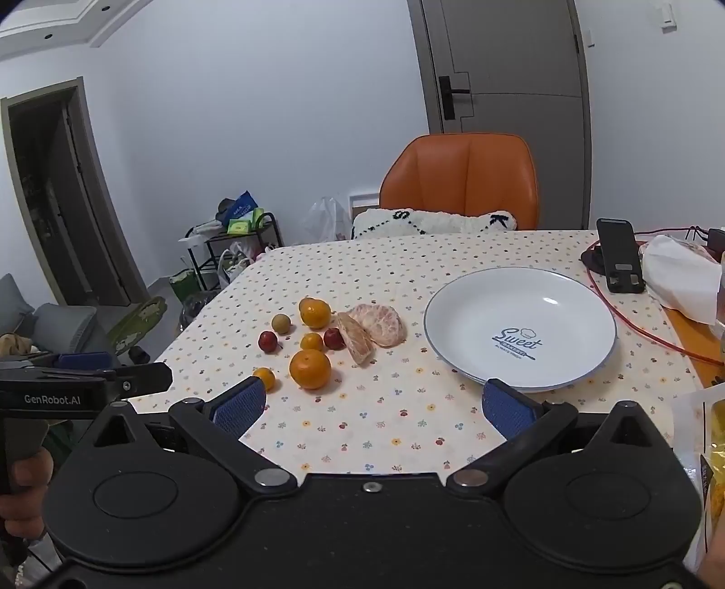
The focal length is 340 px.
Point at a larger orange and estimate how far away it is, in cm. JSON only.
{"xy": [311, 369], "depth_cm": 32.5}
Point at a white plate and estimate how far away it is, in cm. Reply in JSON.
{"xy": [534, 330], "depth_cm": 34.9}
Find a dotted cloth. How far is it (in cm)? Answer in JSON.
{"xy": [398, 414], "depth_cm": 29.7}
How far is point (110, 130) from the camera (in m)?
1.85
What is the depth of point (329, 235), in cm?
176.9
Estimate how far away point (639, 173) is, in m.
0.98
